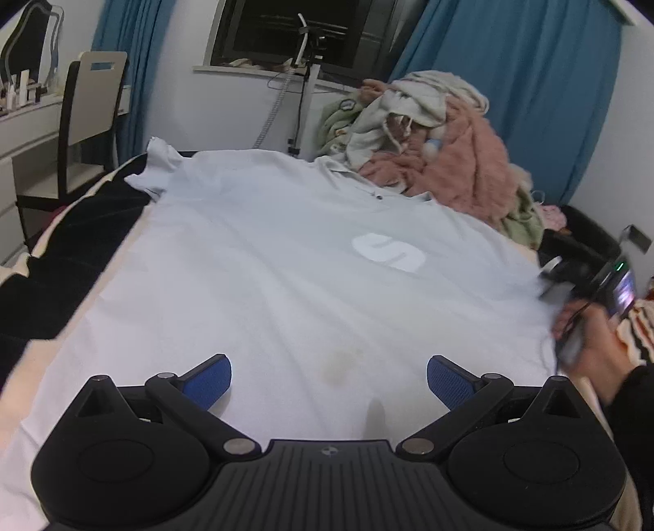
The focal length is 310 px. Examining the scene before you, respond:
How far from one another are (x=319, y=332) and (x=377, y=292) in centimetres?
9.7

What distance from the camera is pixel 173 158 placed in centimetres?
38.1

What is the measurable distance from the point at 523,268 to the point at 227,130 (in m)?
1.559

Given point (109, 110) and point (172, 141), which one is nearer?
point (109, 110)

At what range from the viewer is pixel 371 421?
20.7cm

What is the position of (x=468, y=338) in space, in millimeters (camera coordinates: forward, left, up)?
(308, -153, -59)

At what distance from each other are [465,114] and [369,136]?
0.393 meters

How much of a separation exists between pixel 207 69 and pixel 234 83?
0.614 feet

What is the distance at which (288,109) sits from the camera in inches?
50.61

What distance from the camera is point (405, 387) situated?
0.239 metres

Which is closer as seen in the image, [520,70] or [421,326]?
[421,326]

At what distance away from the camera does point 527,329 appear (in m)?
0.360

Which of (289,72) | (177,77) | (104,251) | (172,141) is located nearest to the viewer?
(104,251)

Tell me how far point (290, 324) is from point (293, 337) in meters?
0.014

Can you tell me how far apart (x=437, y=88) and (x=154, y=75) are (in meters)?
1.507

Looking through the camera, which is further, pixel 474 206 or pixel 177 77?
pixel 177 77

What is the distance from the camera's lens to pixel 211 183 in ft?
1.331

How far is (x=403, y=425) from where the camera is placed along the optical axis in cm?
20.9

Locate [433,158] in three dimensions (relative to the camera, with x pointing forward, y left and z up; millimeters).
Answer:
(1000, -381, 460)

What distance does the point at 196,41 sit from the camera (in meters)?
1.134

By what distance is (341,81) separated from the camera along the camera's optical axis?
137.6cm

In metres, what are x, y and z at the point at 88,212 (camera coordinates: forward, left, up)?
(0.260, 0.278, 0.083)

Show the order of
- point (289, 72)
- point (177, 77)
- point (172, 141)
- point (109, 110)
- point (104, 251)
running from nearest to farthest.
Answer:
1. point (104, 251)
2. point (109, 110)
3. point (289, 72)
4. point (177, 77)
5. point (172, 141)
